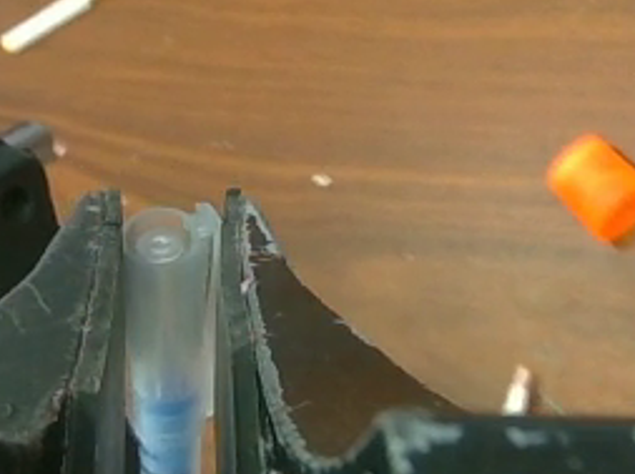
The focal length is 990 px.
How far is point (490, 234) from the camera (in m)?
0.396
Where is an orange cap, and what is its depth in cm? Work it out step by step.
Position in the image: (608, 196)
Opposite edges: (574, 212), (626, 160)
Span in the image = sqrt((626 - 574)^2 + (212 - 160)^2) = 74 px
Physical span: about 2.6 cm
Distance from the camera = focal length * physical span / span in the image = 990 * 2.6 / 74 = 34.8 cm
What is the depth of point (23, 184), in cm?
20.9
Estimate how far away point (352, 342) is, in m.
0.091
